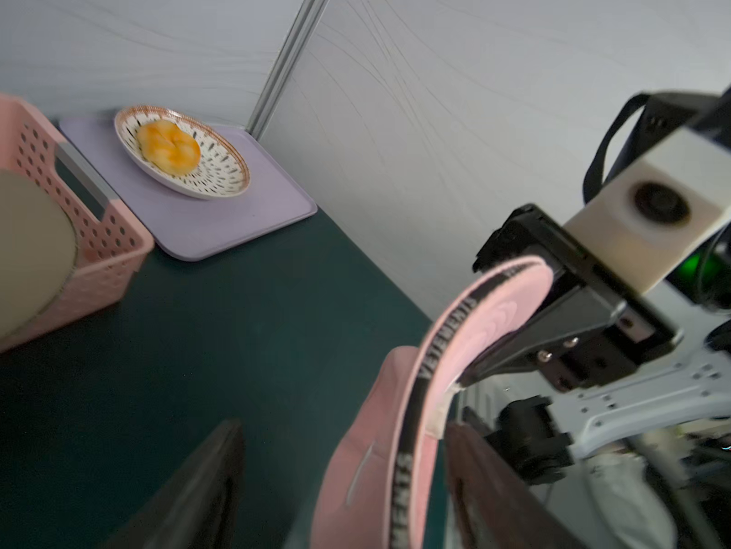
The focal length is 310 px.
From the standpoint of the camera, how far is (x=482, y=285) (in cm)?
9.1

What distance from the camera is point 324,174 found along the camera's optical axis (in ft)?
2.497

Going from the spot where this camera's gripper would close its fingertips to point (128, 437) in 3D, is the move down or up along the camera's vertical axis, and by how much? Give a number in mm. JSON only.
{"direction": "down", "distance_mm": 81}

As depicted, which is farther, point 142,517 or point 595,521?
point 595,521

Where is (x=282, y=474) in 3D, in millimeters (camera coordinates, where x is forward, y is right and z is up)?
(314, -86, -190)

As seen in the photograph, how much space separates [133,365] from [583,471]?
890mm

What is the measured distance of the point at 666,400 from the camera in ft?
1.312

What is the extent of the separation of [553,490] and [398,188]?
64.1 cm

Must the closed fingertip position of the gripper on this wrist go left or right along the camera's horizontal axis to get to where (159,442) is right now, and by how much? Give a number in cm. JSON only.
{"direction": "left", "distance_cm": 17.4}

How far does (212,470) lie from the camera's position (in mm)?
77

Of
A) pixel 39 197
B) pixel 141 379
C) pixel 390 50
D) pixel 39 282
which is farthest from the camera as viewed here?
pixel 390 50

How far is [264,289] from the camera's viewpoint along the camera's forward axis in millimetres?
451

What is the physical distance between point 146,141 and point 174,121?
9.5 cm

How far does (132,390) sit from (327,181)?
601 millimetres

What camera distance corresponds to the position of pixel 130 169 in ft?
1.338

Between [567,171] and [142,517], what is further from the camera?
[567,171]

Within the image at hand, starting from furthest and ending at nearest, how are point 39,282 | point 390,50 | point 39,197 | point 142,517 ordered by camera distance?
point 390,50 > point 39,197 > point 39,282 > point 142,517

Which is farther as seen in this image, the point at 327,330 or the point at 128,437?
the point at 327,330

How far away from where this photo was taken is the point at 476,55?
23.09 inches

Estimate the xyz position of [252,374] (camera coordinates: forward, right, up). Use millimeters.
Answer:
(358, -134, -109)

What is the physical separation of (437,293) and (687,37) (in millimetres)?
567

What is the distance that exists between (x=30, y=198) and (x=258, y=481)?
0.296 m

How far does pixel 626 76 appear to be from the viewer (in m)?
0.534

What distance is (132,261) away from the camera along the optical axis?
0.877ft

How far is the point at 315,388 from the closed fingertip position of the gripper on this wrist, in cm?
32.6

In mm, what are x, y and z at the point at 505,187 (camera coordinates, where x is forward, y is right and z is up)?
(644, 281, 167)

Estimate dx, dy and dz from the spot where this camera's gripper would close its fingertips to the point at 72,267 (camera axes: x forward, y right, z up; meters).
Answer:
(0.099, -0.193, 0.052)
